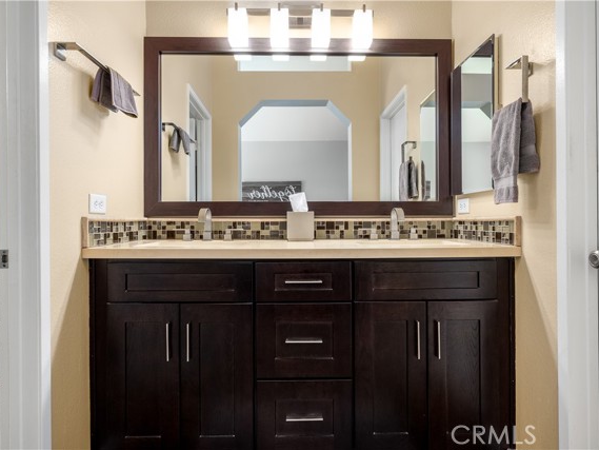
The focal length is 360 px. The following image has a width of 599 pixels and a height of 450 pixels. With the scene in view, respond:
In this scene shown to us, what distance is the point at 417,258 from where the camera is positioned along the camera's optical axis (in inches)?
54.7

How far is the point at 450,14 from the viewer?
2007 millimetres

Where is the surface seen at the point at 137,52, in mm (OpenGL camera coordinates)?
(-842, 896, -1881)

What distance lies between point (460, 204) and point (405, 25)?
1.03 meters

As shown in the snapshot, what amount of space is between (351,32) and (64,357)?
79.8 inches

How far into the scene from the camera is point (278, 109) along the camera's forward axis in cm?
199

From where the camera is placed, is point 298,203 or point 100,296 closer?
point 100,296

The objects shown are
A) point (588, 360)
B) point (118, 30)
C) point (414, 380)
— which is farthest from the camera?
point (118, 30)

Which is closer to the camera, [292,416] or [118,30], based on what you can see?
[292,416]

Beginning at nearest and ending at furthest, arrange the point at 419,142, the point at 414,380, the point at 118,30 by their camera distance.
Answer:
the point at 414,380, the point at 118,30, the point at 419,142

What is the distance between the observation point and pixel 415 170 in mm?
2005

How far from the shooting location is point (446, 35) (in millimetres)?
2009

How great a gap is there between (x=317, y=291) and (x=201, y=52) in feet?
4.79

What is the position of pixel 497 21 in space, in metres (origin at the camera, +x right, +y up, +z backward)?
(0.85, 0.88, -1.56)

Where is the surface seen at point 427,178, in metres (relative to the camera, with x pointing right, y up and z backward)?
(0.71, 0.26, -2.01)

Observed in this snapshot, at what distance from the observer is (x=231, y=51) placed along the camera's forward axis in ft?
6.46

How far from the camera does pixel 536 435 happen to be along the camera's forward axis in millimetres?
1316

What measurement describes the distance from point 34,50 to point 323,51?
4.40 feet

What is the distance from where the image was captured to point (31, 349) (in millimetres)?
1144

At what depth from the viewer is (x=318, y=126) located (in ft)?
6.51

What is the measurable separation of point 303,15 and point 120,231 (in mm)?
1460

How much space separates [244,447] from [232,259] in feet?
2.31

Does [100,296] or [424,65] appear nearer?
[100,296]
